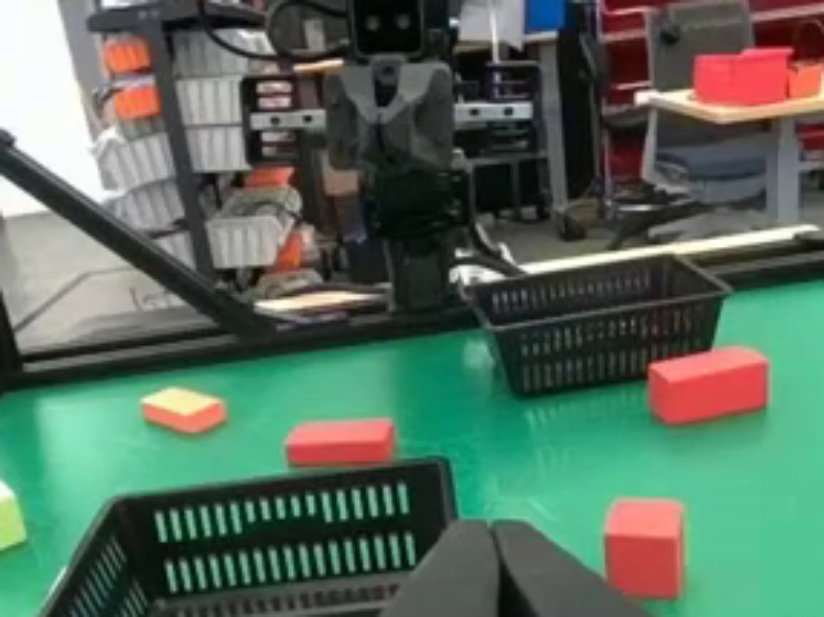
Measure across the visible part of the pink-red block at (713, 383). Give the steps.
Physical span: about 6.7 cm
Endpoints: (650, 396), (766, 373)
Span in pixels = sqrt((766 - 650)^2 + (396 - 373)^2) = 118 px
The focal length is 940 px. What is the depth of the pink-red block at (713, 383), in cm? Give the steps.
Distance = focal length * physical span / span in pixels = 940 * 6.7 / 118 = 53.4 cm
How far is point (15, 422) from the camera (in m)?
0.69
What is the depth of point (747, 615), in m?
0.36
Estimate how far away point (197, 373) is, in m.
0.73
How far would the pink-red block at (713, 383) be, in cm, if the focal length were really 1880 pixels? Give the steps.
Distance = focal length * physical span / span in pixels = 1880 * 6.7 / 118 = 106.7 cm
